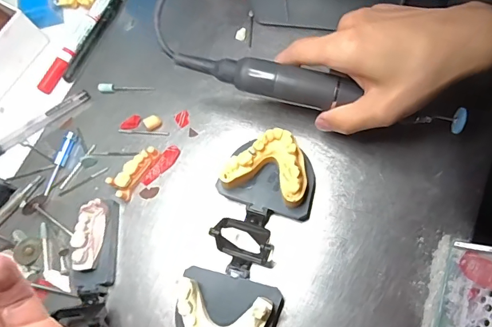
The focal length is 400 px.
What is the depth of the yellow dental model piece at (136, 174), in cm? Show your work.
Opposite edges: (115, 192), (160, 154)
Physical span ≈ 4.7 cm
Span in the image = √((160 - 115)² + (192 - 154)²) = 59 px
Depth = focal length × physical span / span in the image = 400 × 4.7 / 59 = 31.9 cm
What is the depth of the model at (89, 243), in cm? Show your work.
Opposite edges: (96, 198), (91, 292)
Physical span ≈ 7.0 cm
Span in the image = √((96 - 91)² + (292 - 198)²) = 94 px
Depth = focal length × physical span / span in the image = 400 × 7.0 / 94 = 29.8 cm
